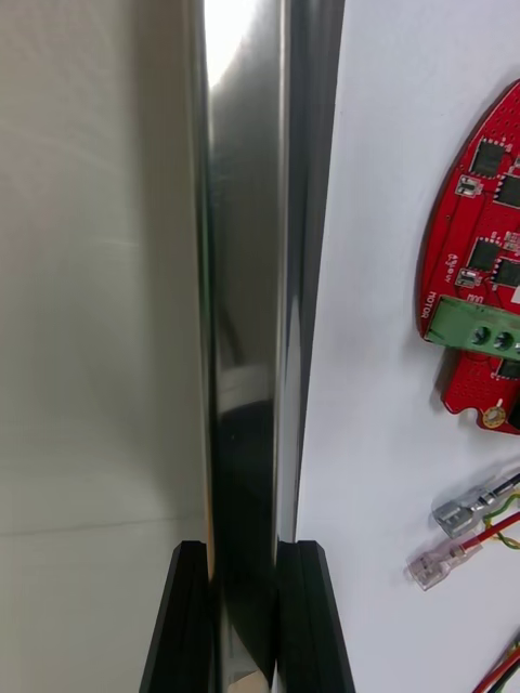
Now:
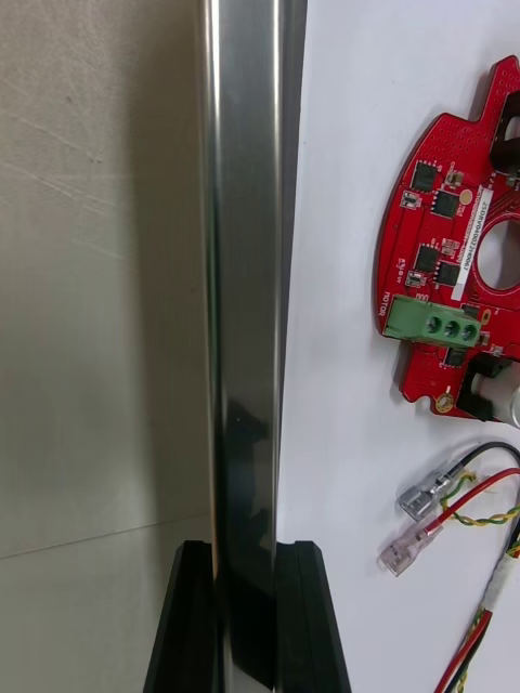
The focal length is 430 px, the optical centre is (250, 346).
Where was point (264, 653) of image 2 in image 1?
moved
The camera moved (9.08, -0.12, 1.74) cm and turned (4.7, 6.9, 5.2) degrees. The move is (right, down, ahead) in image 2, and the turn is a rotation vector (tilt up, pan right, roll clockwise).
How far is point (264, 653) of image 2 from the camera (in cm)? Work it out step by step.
Match in image 1: it moved, so can't triangulate
Estimated depth: about 8.2 cm
